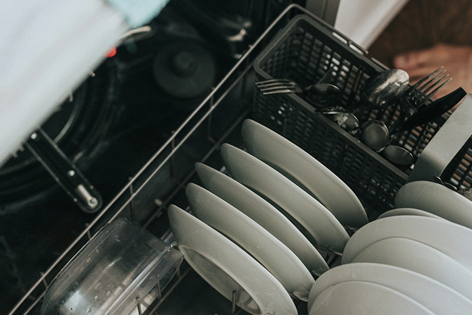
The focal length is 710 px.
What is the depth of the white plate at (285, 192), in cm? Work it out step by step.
Edges: (222, 146), (345, 246)
Actual size ≈ 18.1 cm
Size in pixels = √((345 − 222)² + (246 − 146)²) = 159 px
Distance = focal length × actual size / size in pixels = 710 × 18.1 / 159 = 80.8 cm
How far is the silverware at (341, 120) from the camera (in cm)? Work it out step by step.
Edges: (322, 110), (356, 133)
Actual size ≈ 5.0 cm
Size in pixels = √((356 − 322)² + (133 − 110)²) = 41 px
Distance = focal length × actual size / size in pixels = 710 × 5.0 / 41 = 86.6 cm
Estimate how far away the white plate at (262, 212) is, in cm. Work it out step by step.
Edges: (196, 163), (328, 268)
Actual size ≈ 18.8 cm
Size in pixels = √((328 − 196)² + (268 − 163)²) = 169 px
Distance = focal length × actual size / size in pixels = 710 × 18.8 / 169 = 79.0 cm
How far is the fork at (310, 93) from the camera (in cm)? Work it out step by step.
Edges: (257, 88), (340, 96)
Actual size ≈ 10.8 cm
Size in pixels = √((340 − 257)² + (96 − 88)²) = 83 px
Distance = focal length × actual size / size in pixels = 710 × 10.8 / 83 = 92.4 cm
